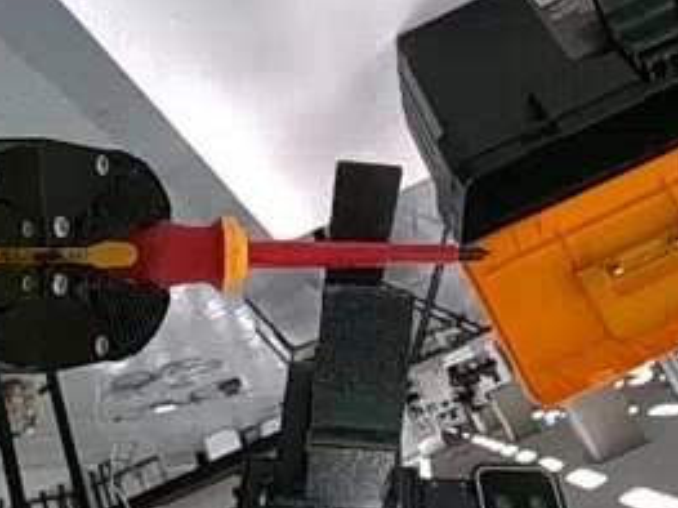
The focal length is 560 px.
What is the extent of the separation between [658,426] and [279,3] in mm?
7613

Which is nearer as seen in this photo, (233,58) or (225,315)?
(233,58)

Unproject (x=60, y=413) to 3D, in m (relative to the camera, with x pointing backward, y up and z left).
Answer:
(-2.095, -0.600, 1.043)

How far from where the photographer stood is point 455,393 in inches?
273.67

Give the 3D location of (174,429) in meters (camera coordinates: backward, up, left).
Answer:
(-5.993, -1.881, 1.765)

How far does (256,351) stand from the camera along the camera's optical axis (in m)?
4.53

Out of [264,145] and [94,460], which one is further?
[94,460]

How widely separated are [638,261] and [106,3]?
0.53 m

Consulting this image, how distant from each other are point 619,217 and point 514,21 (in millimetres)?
265

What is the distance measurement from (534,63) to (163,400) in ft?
15.96

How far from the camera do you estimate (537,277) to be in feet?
1.93

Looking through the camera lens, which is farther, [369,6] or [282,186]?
[282,186]

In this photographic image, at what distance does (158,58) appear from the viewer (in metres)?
0.38

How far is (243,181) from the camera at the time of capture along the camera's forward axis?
57.6cm

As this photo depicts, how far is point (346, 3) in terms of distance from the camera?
407 millimetres

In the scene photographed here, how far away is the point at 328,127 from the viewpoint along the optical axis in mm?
546

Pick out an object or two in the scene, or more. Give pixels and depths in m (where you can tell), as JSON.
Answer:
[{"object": "black toolbox", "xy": [516, 114], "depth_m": 0.413}, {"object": "red screwdriver", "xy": [315, 254]}]

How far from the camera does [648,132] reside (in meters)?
0.56
